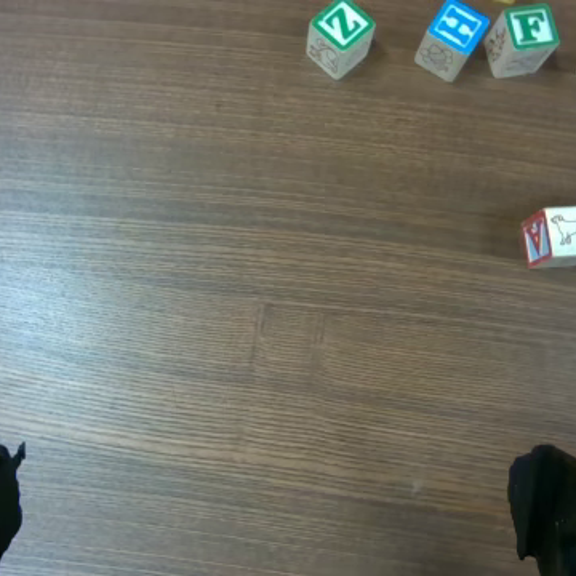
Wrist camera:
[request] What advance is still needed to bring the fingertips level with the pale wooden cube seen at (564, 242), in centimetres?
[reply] 20.1
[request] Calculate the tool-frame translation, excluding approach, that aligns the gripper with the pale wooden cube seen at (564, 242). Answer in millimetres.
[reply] right by 161 / down by 31
